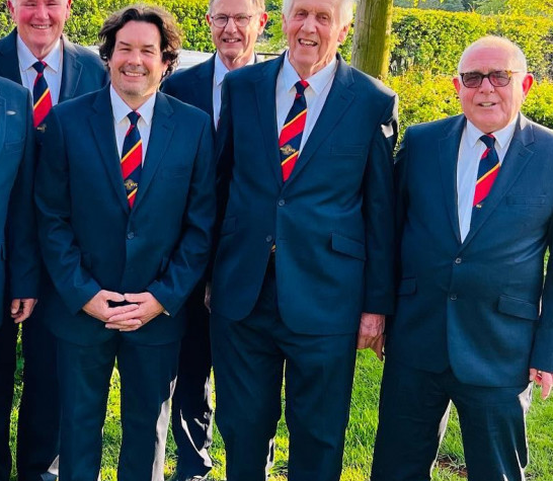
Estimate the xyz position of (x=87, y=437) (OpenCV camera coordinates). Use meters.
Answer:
(-0.82, 0.86, 3.34)

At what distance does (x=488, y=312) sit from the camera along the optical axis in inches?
124

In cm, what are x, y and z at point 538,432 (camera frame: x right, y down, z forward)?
(164, 121, 517)

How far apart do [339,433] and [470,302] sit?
79 cm

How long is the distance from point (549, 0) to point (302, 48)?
7622 millimetres

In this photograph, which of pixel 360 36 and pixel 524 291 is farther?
pixel 360 36

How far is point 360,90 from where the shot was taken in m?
3.26

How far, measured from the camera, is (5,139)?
120 inches

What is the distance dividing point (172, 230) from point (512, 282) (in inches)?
53.8

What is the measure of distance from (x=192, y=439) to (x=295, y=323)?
1417 mm

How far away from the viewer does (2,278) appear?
3.17 meters

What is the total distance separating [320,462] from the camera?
133 inches

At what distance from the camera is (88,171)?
124 inches

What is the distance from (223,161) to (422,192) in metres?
0.88

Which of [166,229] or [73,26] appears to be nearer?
[166,229]

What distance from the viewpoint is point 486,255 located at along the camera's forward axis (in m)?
3.12

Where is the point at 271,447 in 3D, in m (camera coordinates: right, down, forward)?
(-0.03, 1.11, 4.27)

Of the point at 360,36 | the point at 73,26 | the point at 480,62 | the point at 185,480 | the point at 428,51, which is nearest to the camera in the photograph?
the point at 480,62

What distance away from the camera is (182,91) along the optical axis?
4019 mm

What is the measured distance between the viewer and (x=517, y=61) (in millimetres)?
3132

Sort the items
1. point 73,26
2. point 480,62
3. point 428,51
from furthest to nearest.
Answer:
point 428,51 → point 73,26 → point 480,62

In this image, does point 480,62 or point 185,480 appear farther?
point 185,480

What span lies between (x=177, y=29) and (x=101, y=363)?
147 cm
